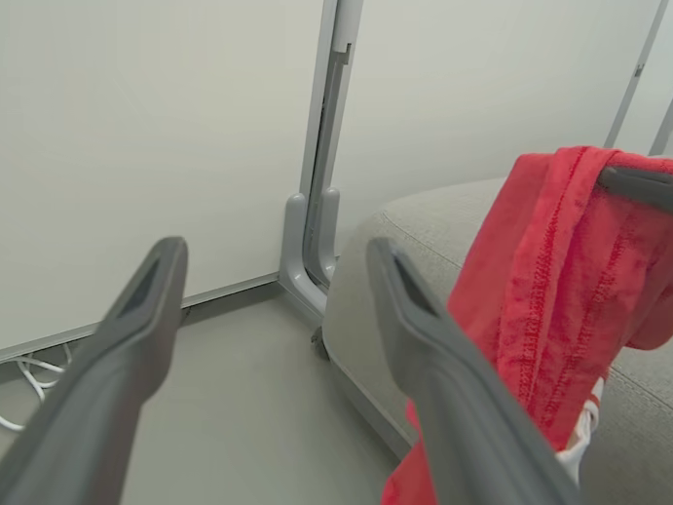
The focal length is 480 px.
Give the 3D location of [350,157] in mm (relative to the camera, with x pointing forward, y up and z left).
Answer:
(884, 178, -25)

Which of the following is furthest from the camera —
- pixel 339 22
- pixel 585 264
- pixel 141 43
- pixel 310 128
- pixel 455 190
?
pixel 310 128

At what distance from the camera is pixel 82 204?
61.0cm

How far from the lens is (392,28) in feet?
2.60

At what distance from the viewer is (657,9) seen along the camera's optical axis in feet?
4.22

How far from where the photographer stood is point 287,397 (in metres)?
0.76

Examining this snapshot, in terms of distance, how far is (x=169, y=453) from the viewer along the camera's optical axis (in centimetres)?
63.8

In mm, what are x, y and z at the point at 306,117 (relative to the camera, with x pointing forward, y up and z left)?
(777, 225, 50)

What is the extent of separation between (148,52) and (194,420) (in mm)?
514

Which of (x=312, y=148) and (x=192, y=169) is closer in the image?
(x=192, y=169)

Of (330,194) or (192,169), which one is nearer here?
(192,169)

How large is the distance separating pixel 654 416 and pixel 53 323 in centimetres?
70.9

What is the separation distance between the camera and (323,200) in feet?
2.92

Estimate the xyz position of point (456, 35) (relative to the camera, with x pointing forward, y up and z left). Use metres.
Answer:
(0.893, 0.411, -0.227)

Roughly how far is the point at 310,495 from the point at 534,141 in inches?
39.72

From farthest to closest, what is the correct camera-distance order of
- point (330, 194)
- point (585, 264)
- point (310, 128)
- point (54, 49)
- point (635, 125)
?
point (635, 125)
point (330, 194)
point (310, 128)
point (54, 49)
point (585, 264)

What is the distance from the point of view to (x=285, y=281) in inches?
35.89

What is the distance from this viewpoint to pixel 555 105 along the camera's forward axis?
4.048ft

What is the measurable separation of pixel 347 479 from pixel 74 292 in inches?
18.15

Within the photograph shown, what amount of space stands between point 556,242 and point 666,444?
24.4cm

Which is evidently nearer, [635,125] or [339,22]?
[339,22]

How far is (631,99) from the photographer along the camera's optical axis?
55.36 inches

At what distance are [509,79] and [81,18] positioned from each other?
88.6 cm
